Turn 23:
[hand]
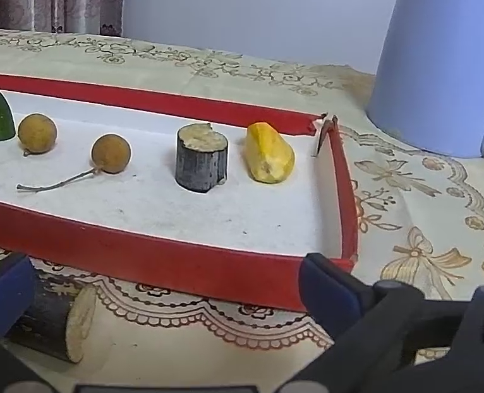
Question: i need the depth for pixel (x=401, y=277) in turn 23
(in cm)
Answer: 27.0 centimetres.

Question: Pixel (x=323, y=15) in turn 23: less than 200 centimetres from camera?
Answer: Yes.

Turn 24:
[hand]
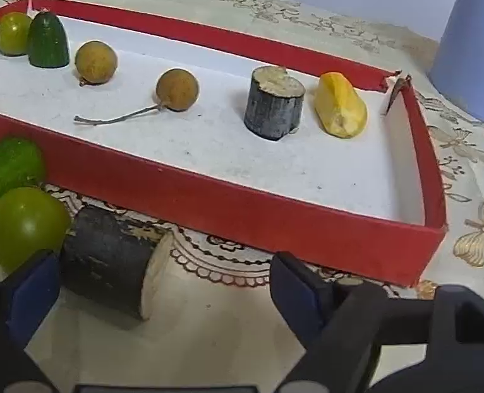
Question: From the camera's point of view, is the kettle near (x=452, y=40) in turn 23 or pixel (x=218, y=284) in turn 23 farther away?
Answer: The kettle near (x=452, y=40) in turn 23.

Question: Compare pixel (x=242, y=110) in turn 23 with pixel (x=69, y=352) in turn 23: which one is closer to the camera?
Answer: Pixel (x=69, y=352) in turn 23.

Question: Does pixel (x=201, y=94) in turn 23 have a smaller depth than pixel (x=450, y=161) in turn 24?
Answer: No.

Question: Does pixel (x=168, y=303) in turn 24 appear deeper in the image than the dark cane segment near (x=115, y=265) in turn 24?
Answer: Yes.

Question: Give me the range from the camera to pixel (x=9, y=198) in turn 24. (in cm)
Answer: 16.6 centimetres.

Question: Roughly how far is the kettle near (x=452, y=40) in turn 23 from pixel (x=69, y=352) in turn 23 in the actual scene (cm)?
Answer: 42.2 centimetres.

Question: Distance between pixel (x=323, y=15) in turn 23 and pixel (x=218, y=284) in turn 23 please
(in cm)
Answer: 109.4 centimetres.

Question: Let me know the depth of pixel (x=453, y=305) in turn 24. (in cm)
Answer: 8.4 centimetres.

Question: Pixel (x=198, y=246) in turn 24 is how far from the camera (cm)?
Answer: 21.3 centimetres.

